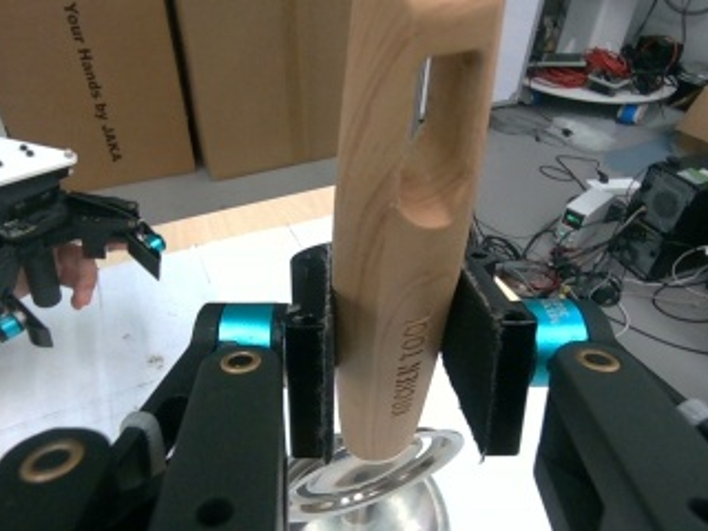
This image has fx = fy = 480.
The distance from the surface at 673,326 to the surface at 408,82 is 1.72 m.
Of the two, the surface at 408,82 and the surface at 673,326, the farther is the surface at 673,326.
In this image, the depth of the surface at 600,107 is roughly 2.71 m.
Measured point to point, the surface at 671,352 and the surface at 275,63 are 1.63 m apart.
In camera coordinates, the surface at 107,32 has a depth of 1.59 m.
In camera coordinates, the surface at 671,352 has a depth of 1.40 m.
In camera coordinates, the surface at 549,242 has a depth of 1.77 m.
